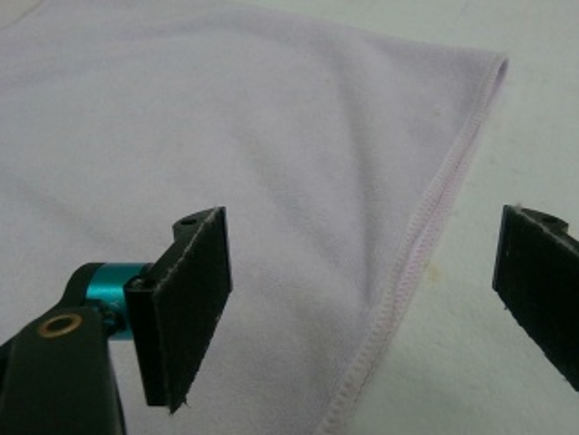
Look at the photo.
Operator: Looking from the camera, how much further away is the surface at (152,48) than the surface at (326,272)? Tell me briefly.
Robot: Approximately 141 mm.
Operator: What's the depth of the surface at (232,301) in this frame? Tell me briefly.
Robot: Maybe 156 mm.
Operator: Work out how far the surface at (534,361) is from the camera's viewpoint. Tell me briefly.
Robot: Close to 128 mm.
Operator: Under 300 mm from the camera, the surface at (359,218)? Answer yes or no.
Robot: Yes.
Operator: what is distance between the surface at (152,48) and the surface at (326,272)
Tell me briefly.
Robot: Somewhere around 236 mm.
